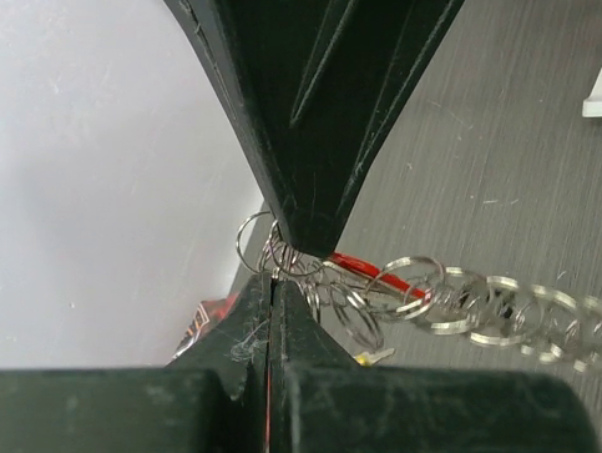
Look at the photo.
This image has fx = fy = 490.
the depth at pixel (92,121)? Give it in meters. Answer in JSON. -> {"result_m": 0.714}
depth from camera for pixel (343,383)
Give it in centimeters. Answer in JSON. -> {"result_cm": 3.4}
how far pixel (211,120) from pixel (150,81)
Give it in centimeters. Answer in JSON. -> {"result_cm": 12.0}
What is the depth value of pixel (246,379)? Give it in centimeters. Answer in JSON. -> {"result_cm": 7.0}
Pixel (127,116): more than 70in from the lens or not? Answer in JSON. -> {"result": false}
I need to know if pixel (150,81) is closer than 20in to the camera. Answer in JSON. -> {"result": false}
